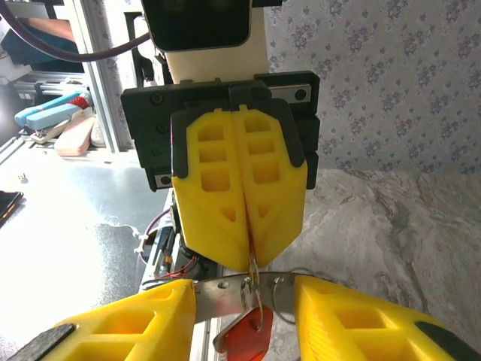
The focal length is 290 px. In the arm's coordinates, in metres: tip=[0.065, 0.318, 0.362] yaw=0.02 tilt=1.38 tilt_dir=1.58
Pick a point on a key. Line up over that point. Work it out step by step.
Key: pixel (248, 338)
Going straight down, the gripper lands at: (243, 305)
Offset right in the picture ≈ 0.003 m
Offset up in the picture ≈ -0.002 m
Picture right, in the arm's axes = (cos(yaw), sin(yaw)) = (cos(0.02), sin(0.02)) = (1.000, 0.020)
Picture up, in the arm's axes = (-sin(yaw), cos(yaw)) = (-0.020, 1.000)
Move = offset right × picture right + offset up × picture up = 0.003 × (1.000, 0.020) + (-0.002) × (-0.020, 1.000) = (0.003, -0.002) m
Goal = tip + move = (0.065, 0.318) + (0.003, -0.002) = (0.068, 0.316) m
Distance to move = √(0.003² + (-0.002)²) = 0.004 m
Already lined up (within 0.02 m)? 0.004 < 0.02, so yes
